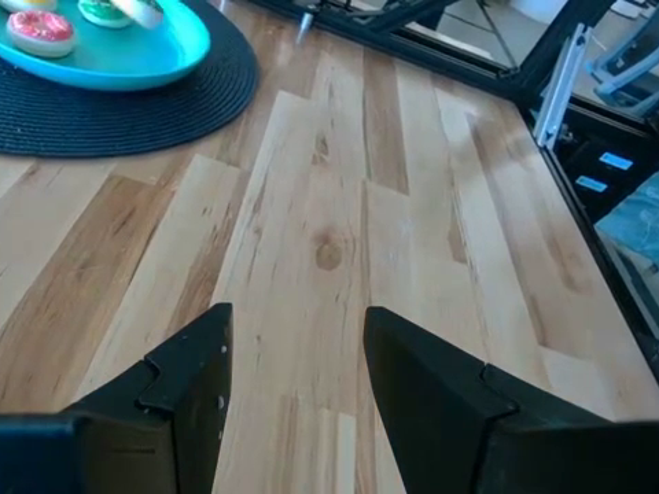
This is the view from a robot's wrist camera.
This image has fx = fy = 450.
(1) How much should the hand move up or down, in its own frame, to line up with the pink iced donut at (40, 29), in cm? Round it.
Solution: 10cm up.
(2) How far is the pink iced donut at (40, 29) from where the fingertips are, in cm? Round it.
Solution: Approximately 36cm.
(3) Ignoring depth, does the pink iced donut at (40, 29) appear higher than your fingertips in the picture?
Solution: Yes.
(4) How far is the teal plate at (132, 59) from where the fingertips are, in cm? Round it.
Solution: Approximately 36cm.
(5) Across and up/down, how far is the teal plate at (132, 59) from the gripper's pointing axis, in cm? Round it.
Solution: 13cm left, 8cm up.
